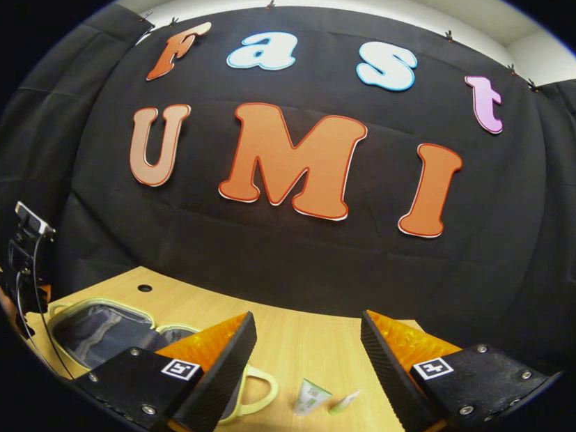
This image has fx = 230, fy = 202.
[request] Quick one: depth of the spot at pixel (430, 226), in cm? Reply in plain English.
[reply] From the lens, the spot at pixel (430, 226) is about 55.5 centimetres away.
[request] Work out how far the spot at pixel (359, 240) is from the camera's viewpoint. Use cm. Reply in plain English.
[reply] From the viewpoint of this photo, the spot at pixel (359, 240) is 59.2 centimetres away.
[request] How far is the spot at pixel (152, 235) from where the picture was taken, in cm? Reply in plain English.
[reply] From the viewpoint of this photo, the spot at pixel (152, 235) is 67.6 centimetres away.
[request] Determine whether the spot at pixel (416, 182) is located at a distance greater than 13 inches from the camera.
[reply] yes
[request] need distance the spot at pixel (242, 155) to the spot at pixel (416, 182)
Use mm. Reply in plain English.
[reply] Going straight from the spot at pixel (242, 155) to the spot at pixel (416, 182) covers 492 millimetres.
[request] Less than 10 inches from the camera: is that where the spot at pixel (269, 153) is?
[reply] no
